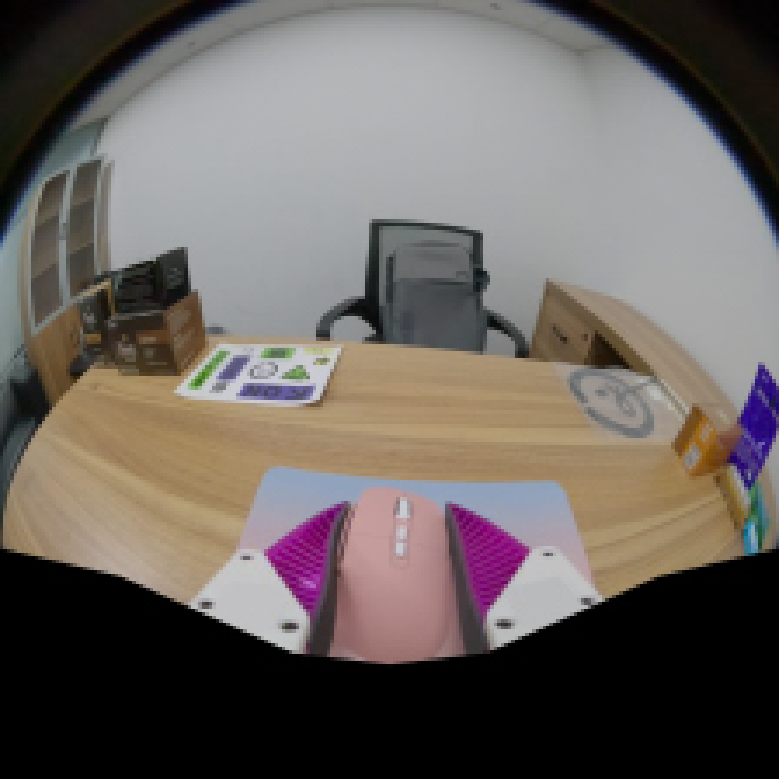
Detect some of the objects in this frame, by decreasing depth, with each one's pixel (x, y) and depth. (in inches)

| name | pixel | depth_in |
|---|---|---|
| wooden drawer cabinet | [561, 335] | 37.5 |
| black office chair | [426, 283] | 37.1 |
| gray backpack | [432, 293] | 37.0 |
| white sticker sheet | [231, 373] | 14.2 |
| brown cardboard box | [165, 342] | 12.7 |
| blue pink mouse pad | [286, 499] | 8.5 |

